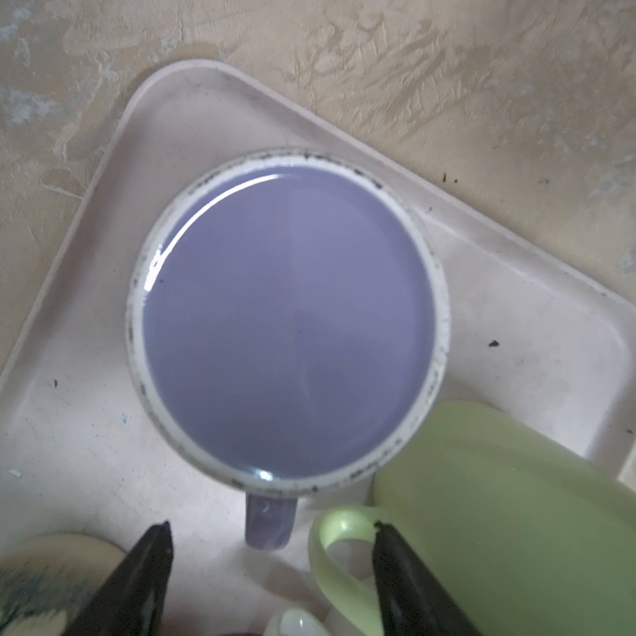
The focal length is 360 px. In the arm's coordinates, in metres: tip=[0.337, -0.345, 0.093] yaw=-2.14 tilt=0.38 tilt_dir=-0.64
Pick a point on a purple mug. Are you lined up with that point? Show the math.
Purple mug: at (288, 299)
Going straight down, the gripper lands at: (265, 406)
Error right in the image ≈ 0.004 m
Error up in the image ≈ 0.053 m
Image right, in the arm's axes = (cos(yaw), sin(yaw)) = (cos(-2.14), sin(-2.14)) = (-0.539, -0.842)
Image up, in the arm's axes = (-sin(yaw), cos(yaw)) = (0.842, -0.539)
Move = error right · image right + error up · image up = 0.004 · (-0.539, -0.842) + 0.053 · (0.842, -0.539) = (0.042, -0.032) m
Goal = tip + move = (0.337, -0.345) + (0.042, -0.032) = (0.379, -0.377) m
Distance to move = √(0.042² + (-0.032)²) = 0.053 m
Lined up (within 0.02 m)? 0.053 ≥ 0.02, so no
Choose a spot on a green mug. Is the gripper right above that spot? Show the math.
Green mug: at (549, 550)
Going straight down, the gripper lands at: (265, 406)
Error right in the image ≈ 0.073 m
Error up in the image ≈ -0.009 m
Image right, in the arm's axes = (cos(yaw), sin(yaw)) = (cos(-2.14), sin(-2.14)) = (-0.539, -0.842)
Image up, in the arm's axes = (-sin(yaw), cos(yaw)) = (0.842, -0.539)
Move = error right · image right + error up · image up = 0.073 · (-0.539, -0.842) + (-0.009) · (0.842, -0.539) = (-0.047, -0.057) m
Goal = tip + move = (0.337, -0.345) + (-0.047, -0.057) = (0.290, -0.402) m
Distance to move = √((-0.047)² + (-0.057)²) = 0.074 m
Lined up (within 0.02 m)? 0.074 ≥ 0.02, so no
